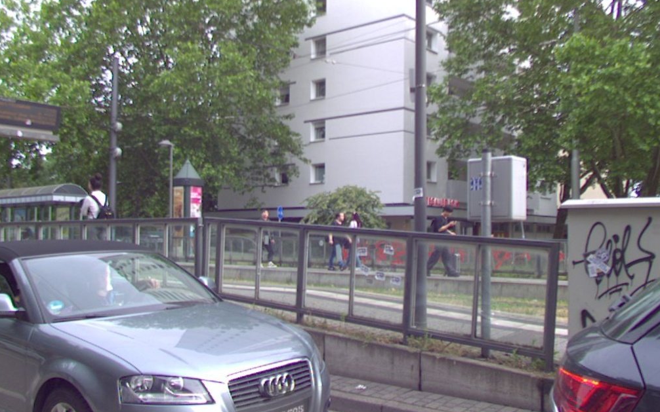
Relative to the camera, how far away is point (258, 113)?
38.8 meters

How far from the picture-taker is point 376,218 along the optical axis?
33793 mm

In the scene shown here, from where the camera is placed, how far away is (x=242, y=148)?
39836mm

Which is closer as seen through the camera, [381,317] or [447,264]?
[381,317]

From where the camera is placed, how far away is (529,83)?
34.1 metres

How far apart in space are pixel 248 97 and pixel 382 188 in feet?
34.1

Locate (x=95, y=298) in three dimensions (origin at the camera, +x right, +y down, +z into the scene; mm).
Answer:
(-1877, 718, 5130)

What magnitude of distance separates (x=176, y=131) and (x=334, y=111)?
11.3m

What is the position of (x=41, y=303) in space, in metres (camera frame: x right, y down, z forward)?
(-1.85, 0.61, 4.08)

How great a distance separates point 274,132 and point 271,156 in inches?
93.1

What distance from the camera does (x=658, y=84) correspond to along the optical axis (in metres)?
27.4

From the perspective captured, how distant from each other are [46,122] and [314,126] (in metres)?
32.7

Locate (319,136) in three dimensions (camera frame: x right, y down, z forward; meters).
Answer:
(-0.77, -4.60, 44.83)

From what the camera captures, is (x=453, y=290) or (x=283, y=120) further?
(x=283, y=120)

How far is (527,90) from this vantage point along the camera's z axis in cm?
3812

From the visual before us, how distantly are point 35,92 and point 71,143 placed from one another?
3.18 m

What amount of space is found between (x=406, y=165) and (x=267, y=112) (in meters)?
12.0

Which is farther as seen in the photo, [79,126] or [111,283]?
[79,126]

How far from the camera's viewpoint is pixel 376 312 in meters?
6.86

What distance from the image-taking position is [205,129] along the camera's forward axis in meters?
36.3

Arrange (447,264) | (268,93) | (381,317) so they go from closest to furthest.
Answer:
(381,317), (447,264), (268,93)

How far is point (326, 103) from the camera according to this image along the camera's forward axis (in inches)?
1712

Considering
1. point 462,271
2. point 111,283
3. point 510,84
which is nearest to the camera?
point 111,283
